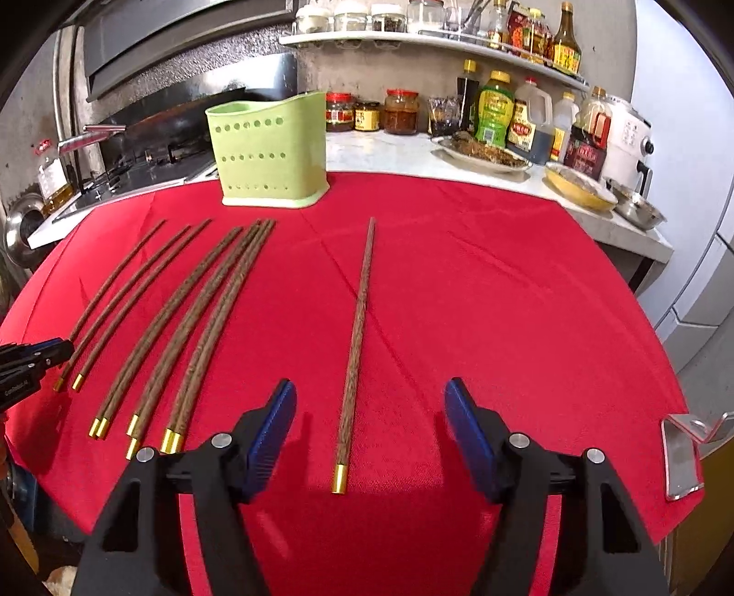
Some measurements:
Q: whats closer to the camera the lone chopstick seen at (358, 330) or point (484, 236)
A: The lone chopstick seen at (358, 330).
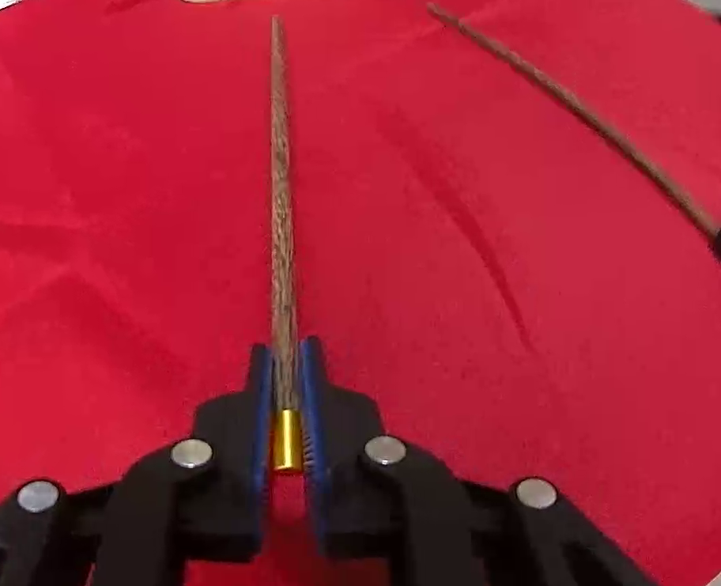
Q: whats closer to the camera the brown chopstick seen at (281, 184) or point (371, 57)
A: The brown chopstick seen at (281, 184).
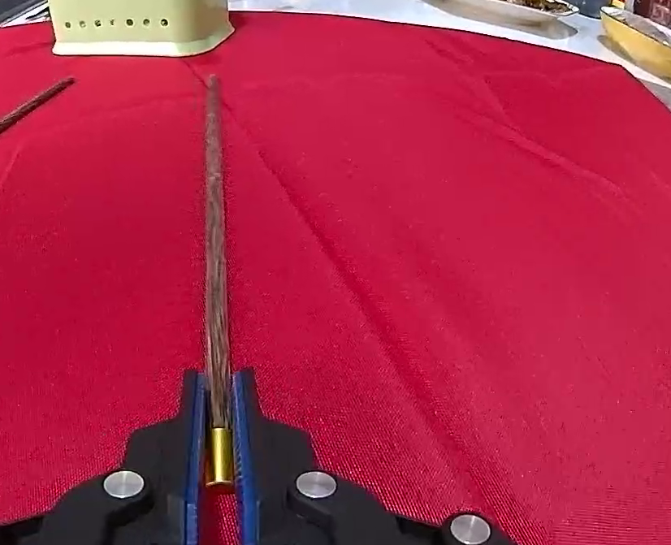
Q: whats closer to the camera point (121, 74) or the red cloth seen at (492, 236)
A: The red cloth seen at (492, 236).
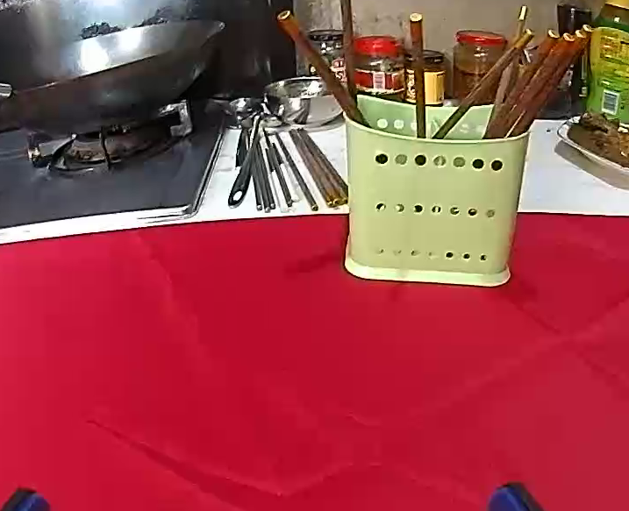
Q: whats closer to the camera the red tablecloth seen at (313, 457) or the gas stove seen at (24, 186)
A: The red tablecloth.
